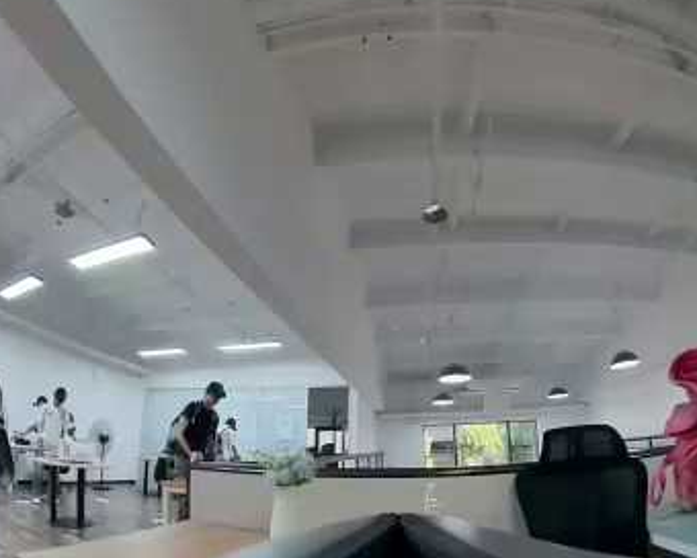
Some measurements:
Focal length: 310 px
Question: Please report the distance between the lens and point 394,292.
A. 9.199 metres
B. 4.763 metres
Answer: B

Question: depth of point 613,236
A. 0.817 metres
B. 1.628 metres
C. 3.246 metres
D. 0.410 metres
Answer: C

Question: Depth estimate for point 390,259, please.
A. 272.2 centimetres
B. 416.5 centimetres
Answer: B

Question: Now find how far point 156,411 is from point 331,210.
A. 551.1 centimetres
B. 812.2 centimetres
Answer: A

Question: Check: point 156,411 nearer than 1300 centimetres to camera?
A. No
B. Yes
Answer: B

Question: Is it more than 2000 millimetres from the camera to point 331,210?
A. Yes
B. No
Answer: A

